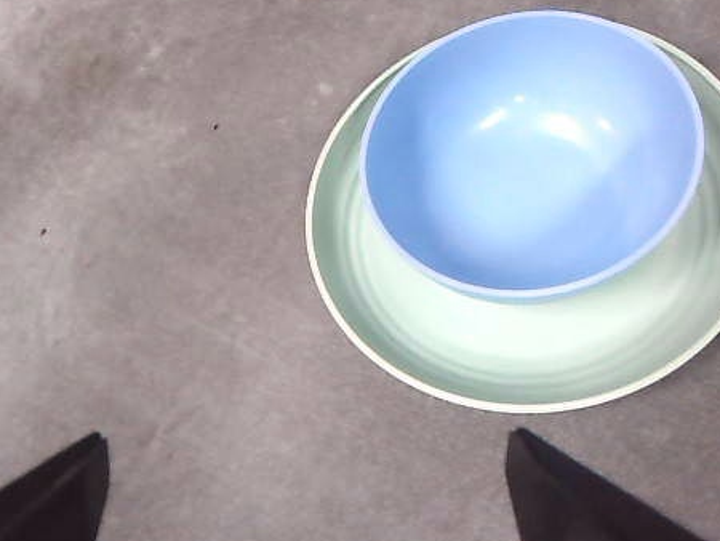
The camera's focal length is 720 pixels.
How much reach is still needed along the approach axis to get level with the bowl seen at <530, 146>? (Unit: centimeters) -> ~25.8 cm.
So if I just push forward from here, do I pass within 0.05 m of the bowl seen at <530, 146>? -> No.
